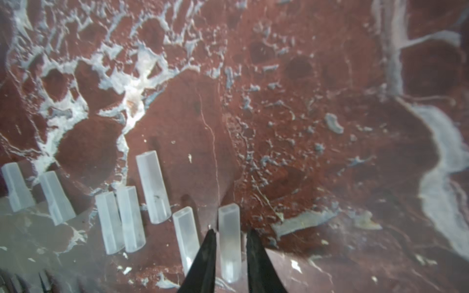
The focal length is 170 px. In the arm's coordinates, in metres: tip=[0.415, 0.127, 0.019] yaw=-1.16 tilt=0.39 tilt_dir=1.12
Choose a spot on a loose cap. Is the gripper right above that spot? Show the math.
Loose cap: pixel (228, 243)
Going straight down, the gripper lands at: (231, 238)
Error right in the image ≈ -0.001 m
Error up in the image ≈ -0.002 m
Image right, in the arm's axes = (cos(yaw), sin(yaw)) = (cos(-1.16), sin(-1.16)) = (0.399, -0.917)
Image up, in the arm's axes = (-sin(yaw), cos(yaw)) = (0.917, 0.399)
Move = error right · image right + error up · image up = -0.001 · (0.399, -0.917) + (-0.002) · (0.917, 0.399) = (-0.002, 0.000) m
Target = tip + move = (0.415, 0.127) + (-0.002, 0.000) = (0.413, 0.127) m
Distance to move = √((-0.002)² + 0.000²) = 0.002 m
Lined up (within 0.02 m)? 0.002 < 0.02, so yes
